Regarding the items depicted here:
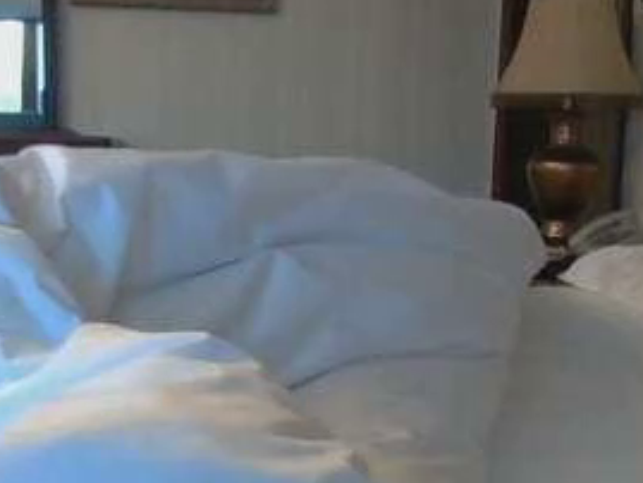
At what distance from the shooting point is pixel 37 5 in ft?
12.03

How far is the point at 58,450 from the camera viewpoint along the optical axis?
0.34m

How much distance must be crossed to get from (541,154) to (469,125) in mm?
1253

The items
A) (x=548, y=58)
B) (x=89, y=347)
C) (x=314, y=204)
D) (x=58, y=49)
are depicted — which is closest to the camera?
(x=89, y=347)

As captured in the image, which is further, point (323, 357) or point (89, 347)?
point (323, 357)

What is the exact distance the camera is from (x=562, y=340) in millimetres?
1537

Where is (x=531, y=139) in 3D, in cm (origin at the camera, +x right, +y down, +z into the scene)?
(84.8, -40.9, 383.3)

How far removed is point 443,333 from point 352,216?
0.462 feet

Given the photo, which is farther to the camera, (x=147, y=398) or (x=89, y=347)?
(x=89, y=347)

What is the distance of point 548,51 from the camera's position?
261.3 centimetres

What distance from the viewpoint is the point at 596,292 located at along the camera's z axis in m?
1.97

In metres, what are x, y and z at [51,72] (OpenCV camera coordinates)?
(-1.043, -0.647, 3.692)

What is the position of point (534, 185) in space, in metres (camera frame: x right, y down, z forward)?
(0.623, -0.164, 2.777)

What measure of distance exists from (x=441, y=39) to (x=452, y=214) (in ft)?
9.89

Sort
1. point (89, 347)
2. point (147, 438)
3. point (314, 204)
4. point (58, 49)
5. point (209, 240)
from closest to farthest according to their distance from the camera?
1. point (147, 438)
2. point (89, 347)
3. point (209, 240)
4. point (314, 204)
5. point (58, 49)

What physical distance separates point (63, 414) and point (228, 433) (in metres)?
0.06

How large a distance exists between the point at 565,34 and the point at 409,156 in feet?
4.70

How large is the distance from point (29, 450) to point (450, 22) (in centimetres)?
378.9

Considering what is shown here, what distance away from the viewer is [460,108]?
3.98 meters

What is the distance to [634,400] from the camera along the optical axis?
3.847ft

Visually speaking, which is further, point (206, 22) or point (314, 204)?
point (206, 22)

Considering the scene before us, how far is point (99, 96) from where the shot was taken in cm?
376.9

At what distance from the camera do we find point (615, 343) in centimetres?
152.3
